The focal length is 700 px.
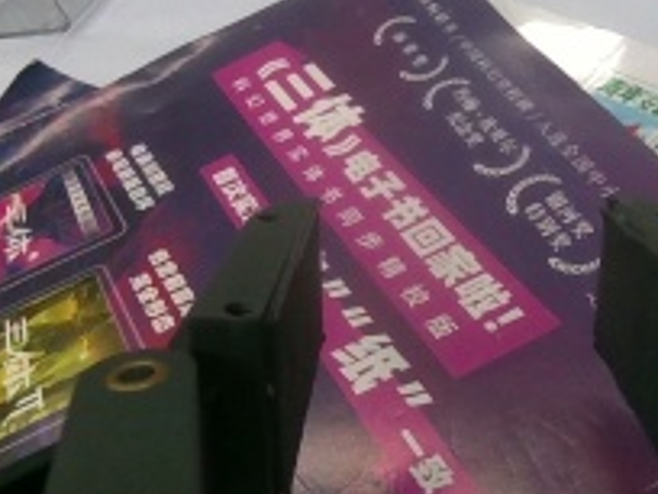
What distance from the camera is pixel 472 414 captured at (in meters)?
0.127

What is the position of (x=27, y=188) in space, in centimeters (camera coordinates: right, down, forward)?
(-8.7, -1.7, 21.2)

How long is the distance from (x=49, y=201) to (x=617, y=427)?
0.160 meters

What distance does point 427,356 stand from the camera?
0.449 feet

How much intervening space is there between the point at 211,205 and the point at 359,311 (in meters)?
0.056

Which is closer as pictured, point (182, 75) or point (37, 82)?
point (182, 75)

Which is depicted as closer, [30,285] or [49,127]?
[30,285]

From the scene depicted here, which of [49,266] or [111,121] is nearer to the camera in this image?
[49,266]

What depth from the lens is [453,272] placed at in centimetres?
14.7

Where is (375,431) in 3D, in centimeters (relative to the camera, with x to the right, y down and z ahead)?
(0.9, 3.3, 13.0)

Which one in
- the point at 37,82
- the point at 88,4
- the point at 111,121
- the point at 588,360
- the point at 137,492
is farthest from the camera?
the point at 88,4

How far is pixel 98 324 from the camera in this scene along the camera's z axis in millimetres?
168

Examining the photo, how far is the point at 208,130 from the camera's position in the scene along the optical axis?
203 millimetres

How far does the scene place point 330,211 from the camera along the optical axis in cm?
16.9

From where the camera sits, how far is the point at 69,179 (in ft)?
0.685

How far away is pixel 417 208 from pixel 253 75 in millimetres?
79

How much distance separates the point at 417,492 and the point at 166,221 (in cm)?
9.8

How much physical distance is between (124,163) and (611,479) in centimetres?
15.3

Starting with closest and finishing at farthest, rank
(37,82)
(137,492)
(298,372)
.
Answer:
(137,492) < (298,372) < (37,82)

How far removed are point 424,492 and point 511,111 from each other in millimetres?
96

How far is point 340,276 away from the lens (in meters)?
0.156

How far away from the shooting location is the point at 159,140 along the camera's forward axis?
207 millimetres

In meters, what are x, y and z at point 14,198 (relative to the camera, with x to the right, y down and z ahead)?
(-0.090, -0.014, 0.211)
